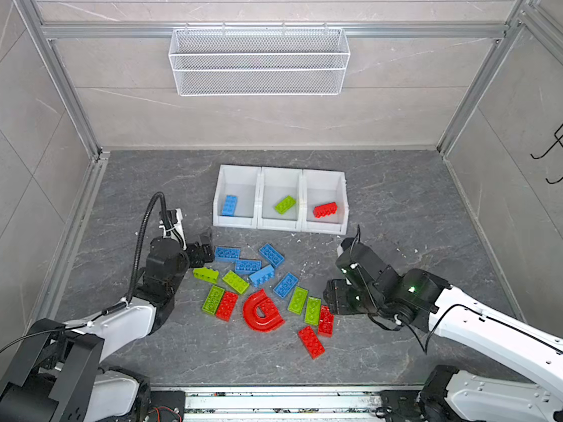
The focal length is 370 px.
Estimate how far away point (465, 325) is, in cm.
50.0
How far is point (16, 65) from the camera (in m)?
0.88
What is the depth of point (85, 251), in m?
0.99
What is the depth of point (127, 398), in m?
0.62
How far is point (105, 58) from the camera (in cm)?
101.2
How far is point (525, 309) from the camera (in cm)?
92.9
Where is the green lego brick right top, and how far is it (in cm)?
(284, 205), 107.8 cm
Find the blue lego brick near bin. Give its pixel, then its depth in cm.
(229, 205), 106.9 cm
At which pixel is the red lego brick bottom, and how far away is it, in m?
(315, 348), 0.812 m
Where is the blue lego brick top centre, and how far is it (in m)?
(274, 257), 0.958 m
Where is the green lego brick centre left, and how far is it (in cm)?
(232, 278), 92.3 cm
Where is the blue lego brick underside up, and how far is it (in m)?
(284, 288), 0.913 m
